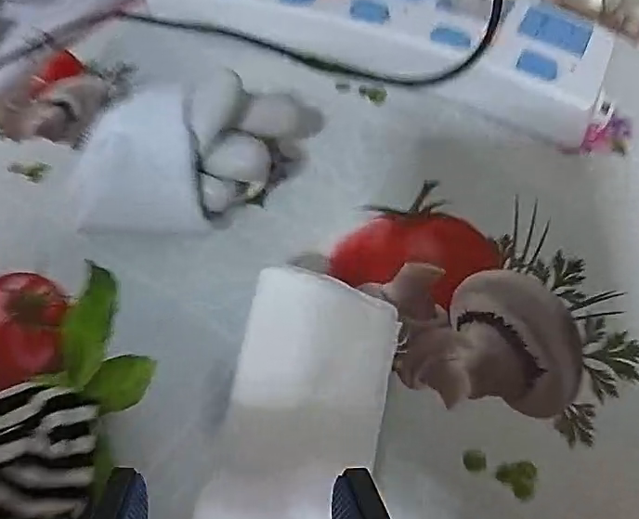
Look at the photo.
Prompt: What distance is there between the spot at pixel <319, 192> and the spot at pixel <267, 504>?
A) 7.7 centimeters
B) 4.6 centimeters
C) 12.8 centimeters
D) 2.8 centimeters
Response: C)

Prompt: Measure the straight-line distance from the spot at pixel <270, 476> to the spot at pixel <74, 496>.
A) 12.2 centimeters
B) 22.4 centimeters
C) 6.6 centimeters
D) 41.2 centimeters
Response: C)

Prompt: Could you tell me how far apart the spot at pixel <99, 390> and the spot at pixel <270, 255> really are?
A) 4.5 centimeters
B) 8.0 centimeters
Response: B)

